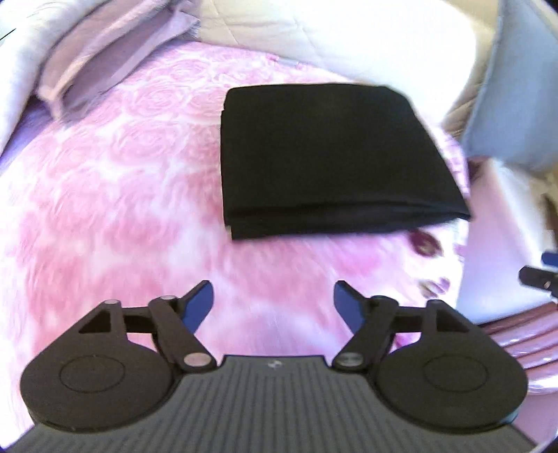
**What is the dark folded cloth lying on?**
A pink patterned fabric

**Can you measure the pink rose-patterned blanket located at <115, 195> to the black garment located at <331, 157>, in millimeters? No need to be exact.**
334 mm

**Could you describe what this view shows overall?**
A dark piece of cloth, folded into a rough bundle, lies on a pale pink patterned surface. Two black gripper jaws reach in from the bottom of the picture. Rumpled fabric in grey and purple tones shows around the edges.

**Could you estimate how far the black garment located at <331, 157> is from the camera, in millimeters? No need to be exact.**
322 mm

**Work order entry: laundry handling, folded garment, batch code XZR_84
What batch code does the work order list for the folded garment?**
XZR_84

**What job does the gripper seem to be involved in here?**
Probably folding or handling cloth

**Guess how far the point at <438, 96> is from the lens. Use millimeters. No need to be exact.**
408 mm

